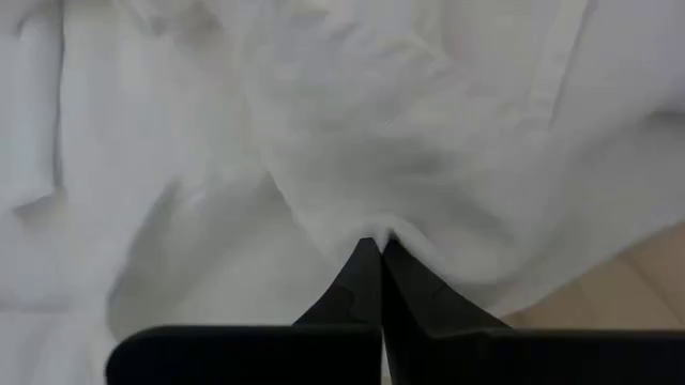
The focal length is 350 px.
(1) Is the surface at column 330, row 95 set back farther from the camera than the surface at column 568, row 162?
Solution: yes
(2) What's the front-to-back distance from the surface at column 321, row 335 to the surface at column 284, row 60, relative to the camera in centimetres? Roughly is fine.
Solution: 11 cm
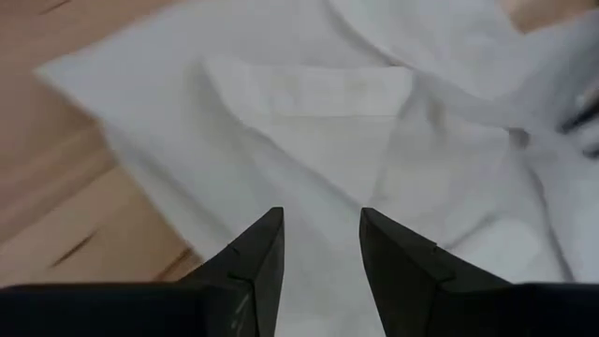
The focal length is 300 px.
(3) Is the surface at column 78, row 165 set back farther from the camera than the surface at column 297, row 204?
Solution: no
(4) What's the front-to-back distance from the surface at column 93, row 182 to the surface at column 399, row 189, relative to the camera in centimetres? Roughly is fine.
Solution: 7 cm
